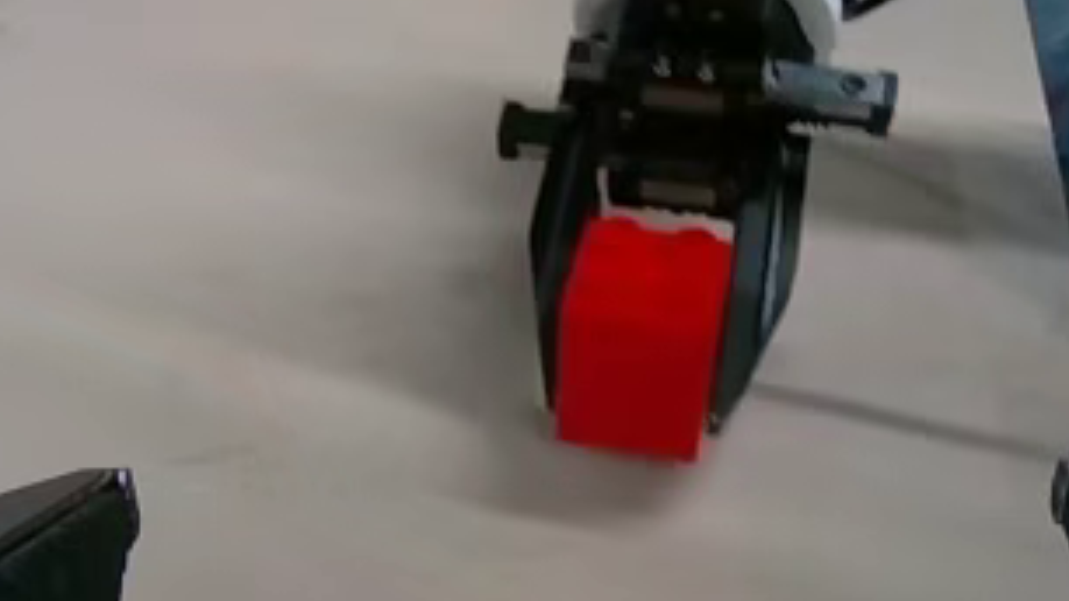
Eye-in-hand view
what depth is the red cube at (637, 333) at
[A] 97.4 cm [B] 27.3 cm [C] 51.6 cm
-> [B] 27.3 cm
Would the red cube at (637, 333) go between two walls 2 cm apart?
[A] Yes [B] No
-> [B] No
